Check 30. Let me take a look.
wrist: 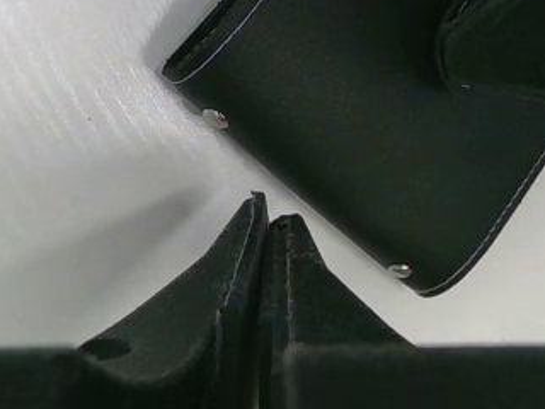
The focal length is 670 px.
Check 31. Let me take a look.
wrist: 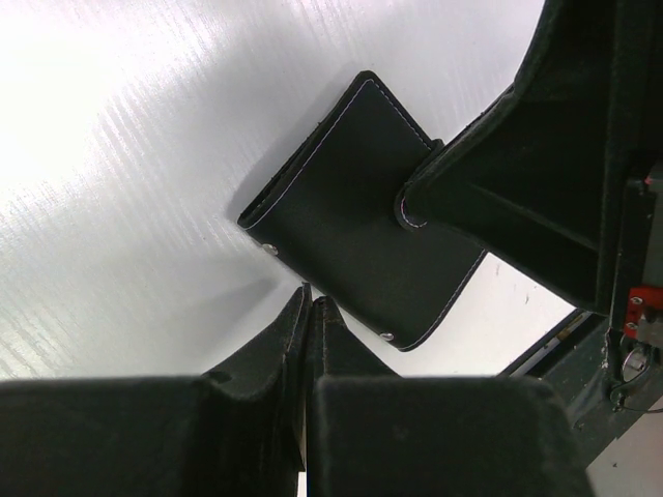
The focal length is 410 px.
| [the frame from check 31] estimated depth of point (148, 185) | 14.0 cm |
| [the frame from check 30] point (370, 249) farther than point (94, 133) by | 2.9 cm |
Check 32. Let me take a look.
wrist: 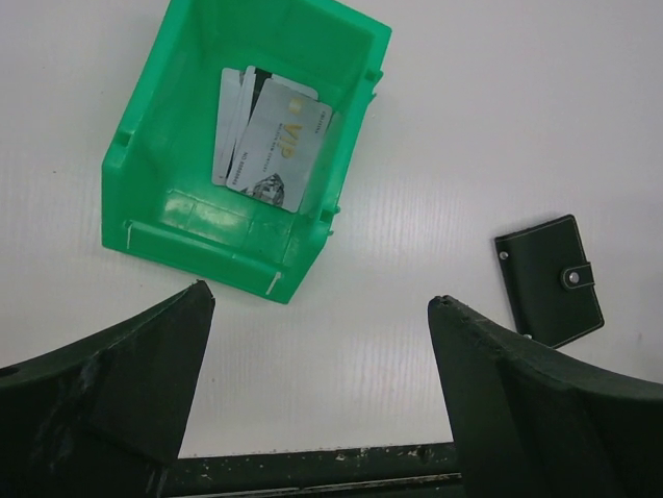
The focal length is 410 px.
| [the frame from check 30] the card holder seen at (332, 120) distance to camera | 16.3 cm |
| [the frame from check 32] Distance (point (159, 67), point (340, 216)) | 15.9 cm |
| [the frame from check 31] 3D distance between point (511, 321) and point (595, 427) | 16.0 cm |
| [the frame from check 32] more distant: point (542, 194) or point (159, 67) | Point (542, 194) |
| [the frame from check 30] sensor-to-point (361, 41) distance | 15.9 cm |
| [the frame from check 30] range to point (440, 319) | 21.9 cm |
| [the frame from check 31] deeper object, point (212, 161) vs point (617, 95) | Point (212, 161) |
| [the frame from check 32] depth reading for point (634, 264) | 39.2 cm |
